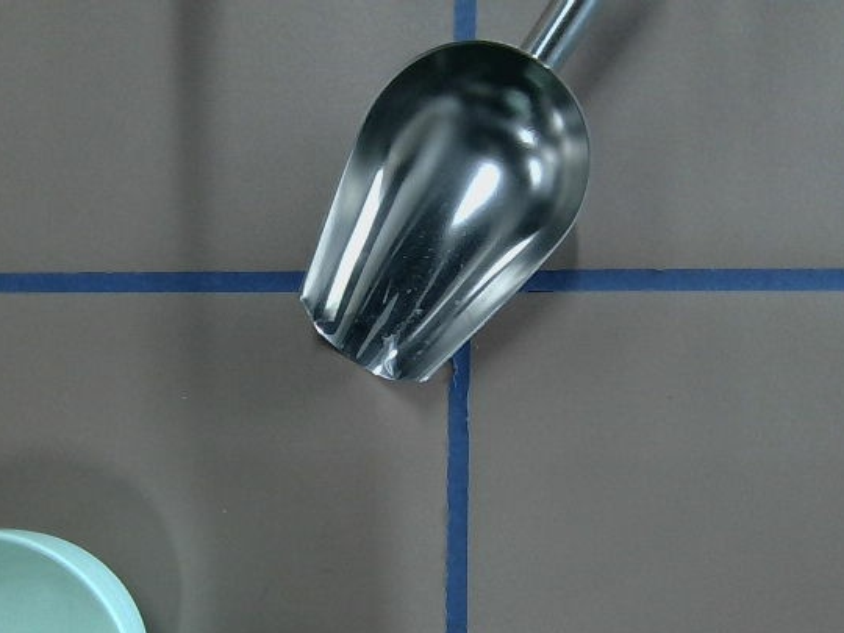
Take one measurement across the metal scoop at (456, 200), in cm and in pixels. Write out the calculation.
Real size ≈ 14.6 cm
Endpoints: (388, 378), (515, 49)
Size in pixels = sqrt((515 - 388)^2 + (378 - 49)^2) = 353 px
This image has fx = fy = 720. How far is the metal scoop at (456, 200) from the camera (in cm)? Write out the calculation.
Depth = focal length * real size / size in pixels = 720 * 14.6 / 353 = 29.8 cm
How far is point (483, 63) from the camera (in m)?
0.291
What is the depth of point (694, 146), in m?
0.324
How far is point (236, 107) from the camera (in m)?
0.345
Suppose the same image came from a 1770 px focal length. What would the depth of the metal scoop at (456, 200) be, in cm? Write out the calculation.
Depth = focal length * real size / size in pixels = 1770 * 14.6 / 353 = 73.2 cm
